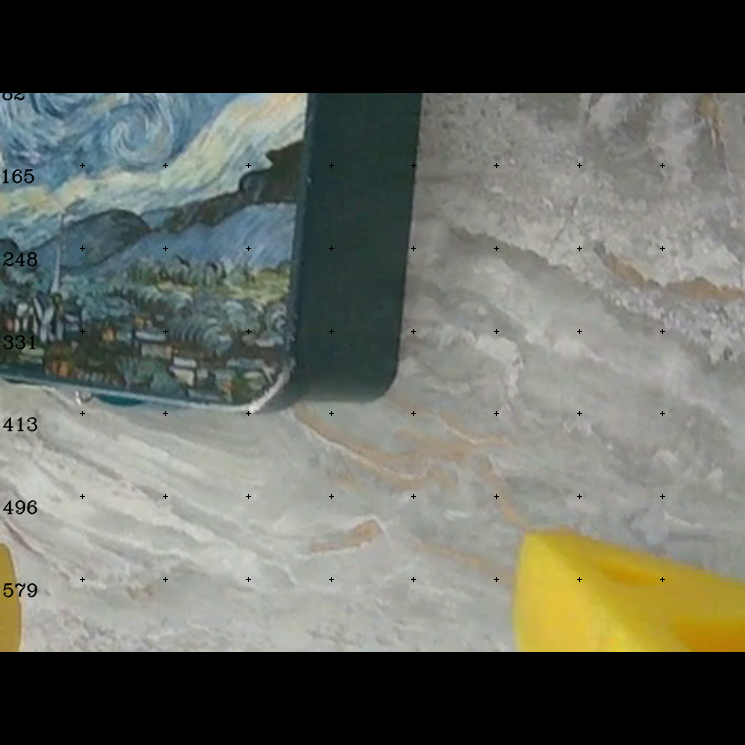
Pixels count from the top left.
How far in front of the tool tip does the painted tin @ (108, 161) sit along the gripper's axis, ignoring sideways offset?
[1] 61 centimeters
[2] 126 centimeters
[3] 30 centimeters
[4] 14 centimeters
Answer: [4]
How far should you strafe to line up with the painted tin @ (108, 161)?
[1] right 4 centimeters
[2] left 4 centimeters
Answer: [2]
